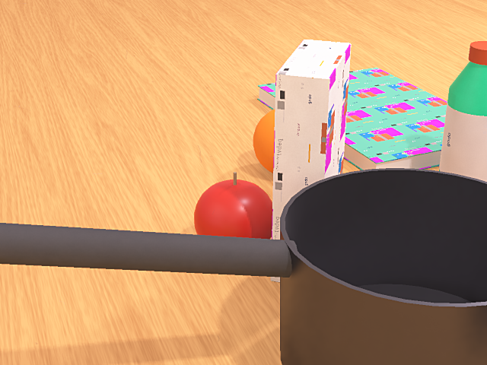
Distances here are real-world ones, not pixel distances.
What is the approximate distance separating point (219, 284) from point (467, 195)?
18.9cm

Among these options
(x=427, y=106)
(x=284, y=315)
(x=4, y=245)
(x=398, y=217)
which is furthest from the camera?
(x=427, y=106)

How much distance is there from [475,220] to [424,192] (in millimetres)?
39

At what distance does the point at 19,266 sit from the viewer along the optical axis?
2.067 feet

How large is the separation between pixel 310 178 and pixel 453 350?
0.178m

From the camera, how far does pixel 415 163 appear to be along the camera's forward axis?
0.792 metres

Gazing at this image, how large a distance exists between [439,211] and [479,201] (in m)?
0.030

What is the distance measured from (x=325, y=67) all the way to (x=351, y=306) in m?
0.187

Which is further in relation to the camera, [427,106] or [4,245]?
[427,106]

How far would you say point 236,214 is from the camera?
609mm

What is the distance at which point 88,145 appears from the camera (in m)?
0.845

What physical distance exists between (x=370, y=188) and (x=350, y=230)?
33 mm

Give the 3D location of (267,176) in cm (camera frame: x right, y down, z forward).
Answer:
(2.3, -0.6, 78.1)

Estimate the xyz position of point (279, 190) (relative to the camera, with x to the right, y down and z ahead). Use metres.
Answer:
(0.025, 0.006, 0.579)

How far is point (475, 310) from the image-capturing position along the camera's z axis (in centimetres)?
41.9

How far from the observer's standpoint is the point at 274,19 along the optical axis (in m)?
1.317

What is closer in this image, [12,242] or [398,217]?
[12,242]

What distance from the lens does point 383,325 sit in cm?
43.1

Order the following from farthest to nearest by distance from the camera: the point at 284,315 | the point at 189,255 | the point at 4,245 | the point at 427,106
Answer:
1. the point at 427,106
2. the point at 284,315
3. the point at 189,255
4. the point at 4,245

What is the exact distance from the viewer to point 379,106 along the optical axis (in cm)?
90.4

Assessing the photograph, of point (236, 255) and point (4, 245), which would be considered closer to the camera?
point (4, 245)

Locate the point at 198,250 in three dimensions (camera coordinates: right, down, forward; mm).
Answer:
(-25, 38, 455)

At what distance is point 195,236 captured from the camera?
460 mm
